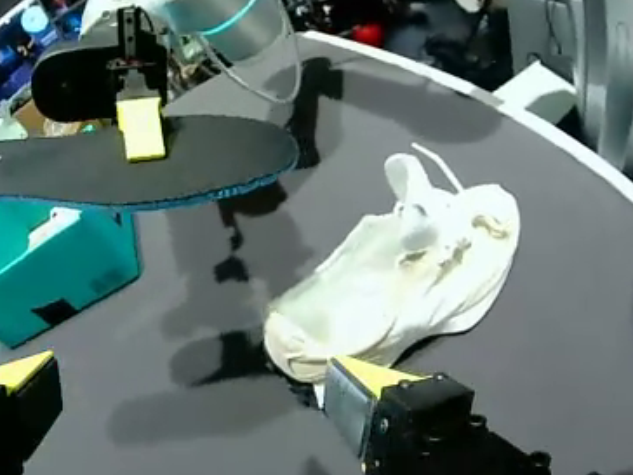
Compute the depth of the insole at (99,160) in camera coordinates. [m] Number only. 0.174
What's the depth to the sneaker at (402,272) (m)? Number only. 0.269
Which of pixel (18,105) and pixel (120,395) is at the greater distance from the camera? pixel (18,105)
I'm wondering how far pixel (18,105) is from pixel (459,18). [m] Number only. 3.855
